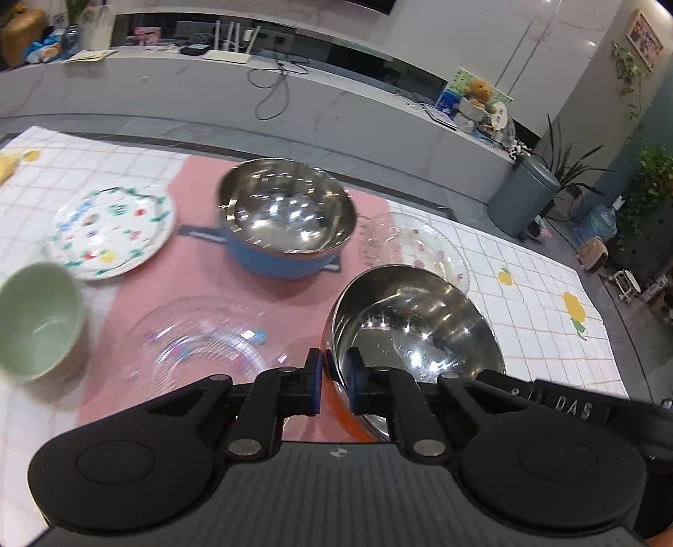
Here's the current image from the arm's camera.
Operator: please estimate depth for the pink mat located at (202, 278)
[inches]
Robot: Estimated at 11.1in.
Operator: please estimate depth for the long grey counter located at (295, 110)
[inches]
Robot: Estimated at 46.7in.
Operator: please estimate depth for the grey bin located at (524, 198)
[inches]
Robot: Estimated at 52.1in.
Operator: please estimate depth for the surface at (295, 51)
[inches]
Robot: Estimated at 47.0in.
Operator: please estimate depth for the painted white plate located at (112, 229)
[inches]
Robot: Estimated at 10.7in.
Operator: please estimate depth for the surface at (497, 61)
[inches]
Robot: Estimated at 46.1in.
